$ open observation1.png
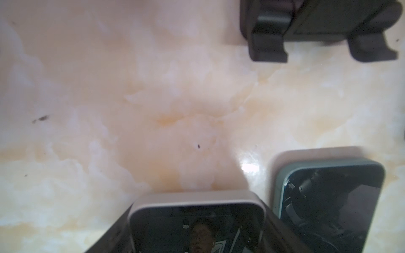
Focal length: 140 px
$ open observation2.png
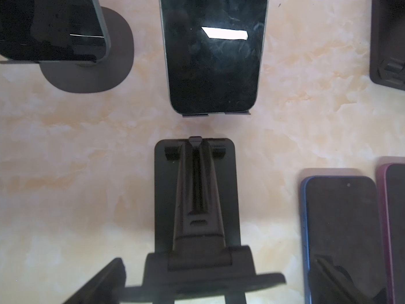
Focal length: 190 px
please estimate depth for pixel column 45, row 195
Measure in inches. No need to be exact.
7 in.
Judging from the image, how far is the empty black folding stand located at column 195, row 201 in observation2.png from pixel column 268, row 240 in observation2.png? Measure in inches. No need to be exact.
4 in.
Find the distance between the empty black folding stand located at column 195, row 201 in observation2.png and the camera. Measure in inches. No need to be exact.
4 in.
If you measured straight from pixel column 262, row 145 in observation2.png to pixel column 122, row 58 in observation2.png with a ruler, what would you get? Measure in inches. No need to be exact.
6 in.
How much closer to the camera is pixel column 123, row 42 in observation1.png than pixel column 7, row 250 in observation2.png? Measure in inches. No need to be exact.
3 in.
